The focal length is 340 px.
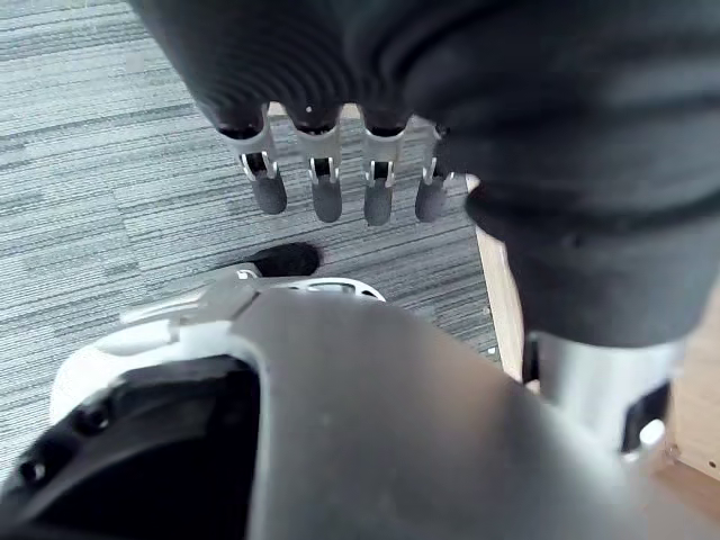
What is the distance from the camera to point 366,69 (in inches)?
2.40

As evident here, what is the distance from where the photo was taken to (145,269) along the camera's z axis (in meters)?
0.533

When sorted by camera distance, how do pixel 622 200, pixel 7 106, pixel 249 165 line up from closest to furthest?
pixel 622 200, pixel 249 165, pixel 7 106

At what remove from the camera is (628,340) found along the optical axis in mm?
46

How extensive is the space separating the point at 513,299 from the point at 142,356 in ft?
2.037

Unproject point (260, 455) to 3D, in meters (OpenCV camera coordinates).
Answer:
(-0.013, 0.020, 0.040)

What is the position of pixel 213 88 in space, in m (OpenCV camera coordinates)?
(-0.037, -0.044, 0.079)

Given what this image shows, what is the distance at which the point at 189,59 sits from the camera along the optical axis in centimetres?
6.7

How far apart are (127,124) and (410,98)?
0.616m

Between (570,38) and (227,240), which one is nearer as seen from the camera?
(570,38)

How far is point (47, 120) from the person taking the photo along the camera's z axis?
1.595 ft

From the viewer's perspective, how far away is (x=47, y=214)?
1.624 ft

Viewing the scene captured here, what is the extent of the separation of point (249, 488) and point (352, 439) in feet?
0.048

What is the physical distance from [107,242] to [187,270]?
0.116 m

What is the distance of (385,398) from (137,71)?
66.6 cm

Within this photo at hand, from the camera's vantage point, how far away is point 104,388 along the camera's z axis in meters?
0.069

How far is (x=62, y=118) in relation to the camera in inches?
19.32

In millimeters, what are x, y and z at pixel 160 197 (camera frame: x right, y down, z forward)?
(-327, -128, 531)

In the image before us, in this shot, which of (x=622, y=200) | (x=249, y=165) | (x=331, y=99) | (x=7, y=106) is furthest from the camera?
(x=7, y=106)

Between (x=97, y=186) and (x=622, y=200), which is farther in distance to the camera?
(x=97, y=186)

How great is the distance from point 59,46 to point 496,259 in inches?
30.11

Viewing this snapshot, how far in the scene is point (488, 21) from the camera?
3.9 centimetres

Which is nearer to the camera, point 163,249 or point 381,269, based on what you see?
point 163,249
